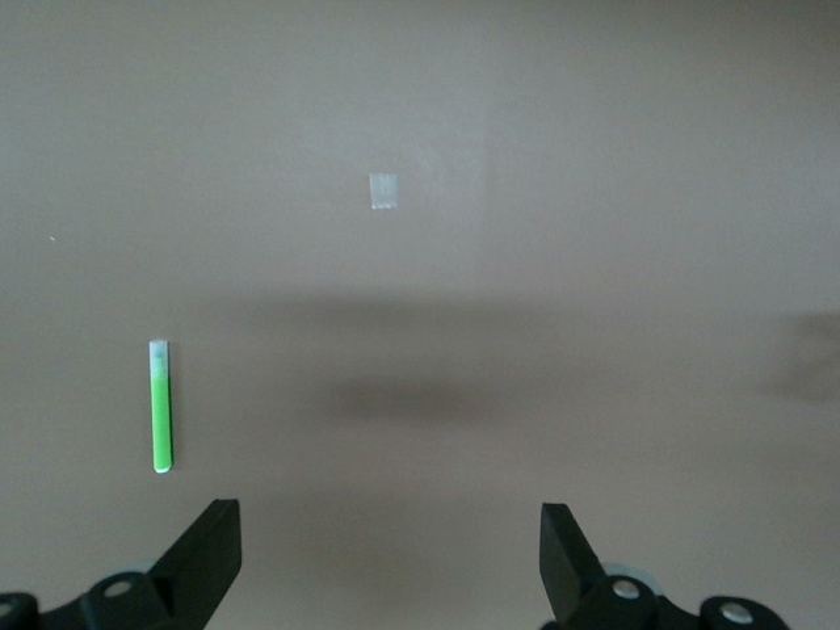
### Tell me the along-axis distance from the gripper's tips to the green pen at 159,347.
31.7 centimetres

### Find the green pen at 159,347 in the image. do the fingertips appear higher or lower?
lower

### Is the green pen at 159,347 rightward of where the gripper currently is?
no

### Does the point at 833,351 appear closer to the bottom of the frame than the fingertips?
no

